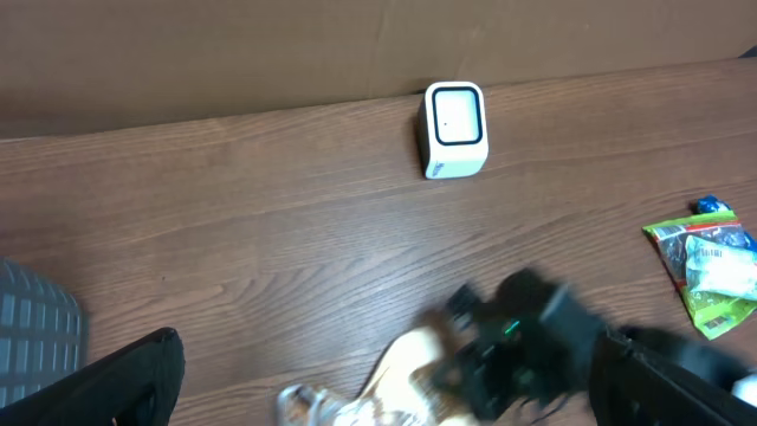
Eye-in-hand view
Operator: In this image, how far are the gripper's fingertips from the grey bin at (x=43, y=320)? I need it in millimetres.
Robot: 420 millimetres
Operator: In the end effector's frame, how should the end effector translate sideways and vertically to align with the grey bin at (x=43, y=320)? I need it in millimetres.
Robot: left by 320 millimetres / down by 176 millimetres
